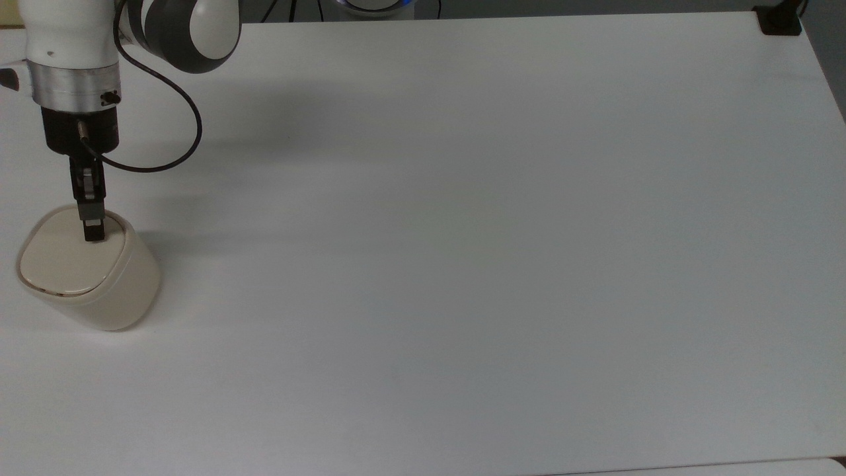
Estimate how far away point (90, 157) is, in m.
0.661
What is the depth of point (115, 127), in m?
0.678
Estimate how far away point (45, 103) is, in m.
0.618
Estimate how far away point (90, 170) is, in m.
0.670
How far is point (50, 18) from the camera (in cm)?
57.3
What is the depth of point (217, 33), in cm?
61.7
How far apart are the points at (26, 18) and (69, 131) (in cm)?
11.7
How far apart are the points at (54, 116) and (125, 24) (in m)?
0.125
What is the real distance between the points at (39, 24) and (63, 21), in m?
0.024
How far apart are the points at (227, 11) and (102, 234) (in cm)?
33.1
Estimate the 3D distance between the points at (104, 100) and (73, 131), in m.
0.049
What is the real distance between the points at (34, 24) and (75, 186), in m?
0.187
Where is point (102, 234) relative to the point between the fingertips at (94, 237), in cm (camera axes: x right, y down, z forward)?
1.2, -0.4, -0.5
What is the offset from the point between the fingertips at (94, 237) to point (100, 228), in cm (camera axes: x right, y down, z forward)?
1.3, -1.2, -1.0
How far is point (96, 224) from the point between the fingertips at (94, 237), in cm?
3.1
